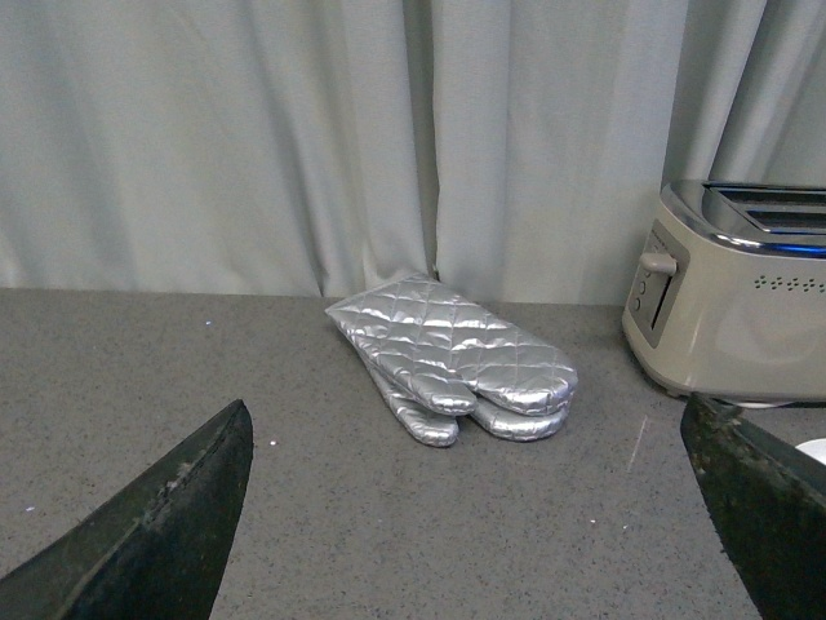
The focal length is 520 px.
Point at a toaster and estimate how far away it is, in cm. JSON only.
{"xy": [724, 315], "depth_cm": 46.4}
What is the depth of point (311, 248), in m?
0.661
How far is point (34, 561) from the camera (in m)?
0.062
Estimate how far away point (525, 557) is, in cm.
37.9
